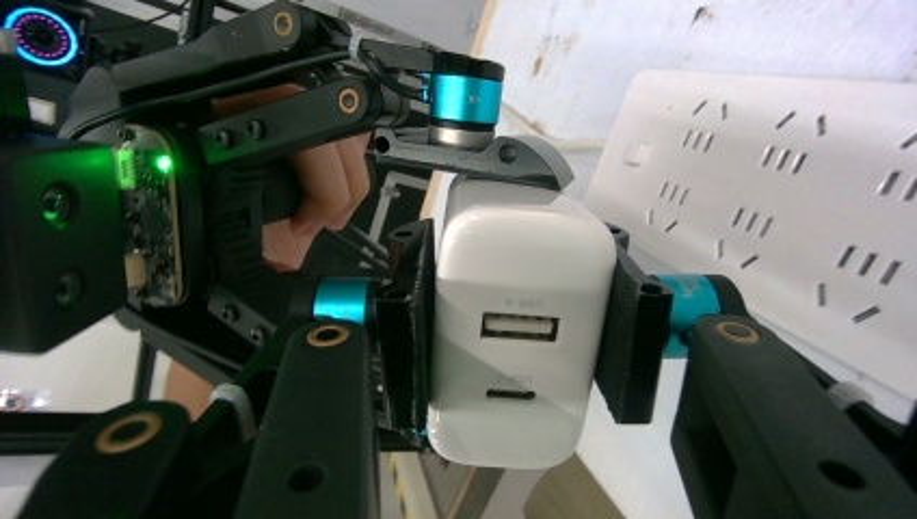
Prompt: Suppose the white charger at [526, 258] and the white power strip at [755, 178] swapped positions. From the camera's view, which side of the white charger at [526, 258] would the white power strip at [755, 178] sit on, left or right?
Response: left

Prompt: If x-coordinates increased from the right edge toward the left edge, would the white charger at [526, 258] have a lower x-coordinate than the white power strip at [755, 178]?
Response: no

